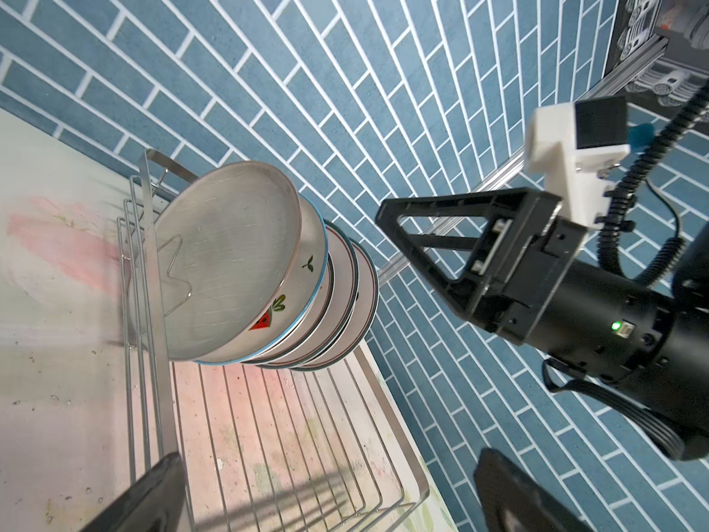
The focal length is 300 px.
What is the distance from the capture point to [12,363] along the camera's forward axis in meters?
0.196

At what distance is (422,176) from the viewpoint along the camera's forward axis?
76.3 centimetres

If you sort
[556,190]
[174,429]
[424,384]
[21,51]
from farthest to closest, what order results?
[424,384] → [21,51] → [556,190] → [174,429]

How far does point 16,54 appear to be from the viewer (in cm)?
33.2

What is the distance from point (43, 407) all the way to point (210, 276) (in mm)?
155

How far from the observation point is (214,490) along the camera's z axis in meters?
0.255

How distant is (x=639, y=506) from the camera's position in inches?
21.63

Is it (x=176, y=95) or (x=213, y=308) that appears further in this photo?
(x=176, y=95)

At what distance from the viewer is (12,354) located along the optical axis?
19.9cm

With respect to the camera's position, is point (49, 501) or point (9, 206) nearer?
point (49, 501)

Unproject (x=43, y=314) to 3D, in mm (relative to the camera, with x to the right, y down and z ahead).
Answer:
(-270, 39, 233)

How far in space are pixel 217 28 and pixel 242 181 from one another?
0.228m

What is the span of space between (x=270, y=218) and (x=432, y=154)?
0.544 metres

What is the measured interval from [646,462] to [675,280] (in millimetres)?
650

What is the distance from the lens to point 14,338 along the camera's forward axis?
0.677ft

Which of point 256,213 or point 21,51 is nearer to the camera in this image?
point 256,213

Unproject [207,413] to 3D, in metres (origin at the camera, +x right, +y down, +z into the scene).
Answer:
(-0.160, 0.149, 0.299)

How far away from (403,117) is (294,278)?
45.6 cm

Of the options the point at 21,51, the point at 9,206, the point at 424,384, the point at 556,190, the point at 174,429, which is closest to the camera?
the point at 174,429

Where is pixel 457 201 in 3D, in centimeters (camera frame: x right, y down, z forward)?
(6.3, -3.6, 19.7)

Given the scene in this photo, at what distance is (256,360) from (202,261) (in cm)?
11.6

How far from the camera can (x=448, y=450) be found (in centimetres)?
71.5

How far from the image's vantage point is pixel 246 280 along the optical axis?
10.85 inches
